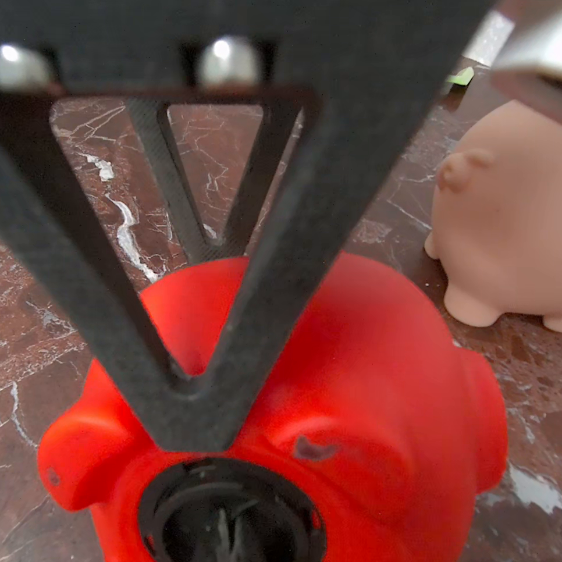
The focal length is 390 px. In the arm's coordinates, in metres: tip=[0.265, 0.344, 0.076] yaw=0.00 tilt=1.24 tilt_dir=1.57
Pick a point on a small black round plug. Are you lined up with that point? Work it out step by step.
Small black round plug: at (296, 539)
Spot straight below the gripper: (227, 526)
Gap right in the picture ≈ 0.015 m
Gap up in the picture ≈ -0.005 m
Picture right, in the arm's axes = (cos(yaw), sin(yaw)) = (cos(0.00), sin(0.00)) = (1.000, 0.000)
Picture up, in the arm's axes = (-sin(yaw), cos(yaw)) = (0.000, 1.000)
Move = gap right × picture right + gap up × picture up = 0.015 × (1.000, 0.000) + (-0.005) × (0.000, 1.000) = (0.015, -0.005) m
New position = tip + move = (0.265, 0.344) + (0.015, -0.005) = (0.280, 0.339) m
Distance to move = √(0.015² + (-0.005)²) = 0.016 m
Lined up (within 0.02 m)? 0.016 < 0.02, so yes
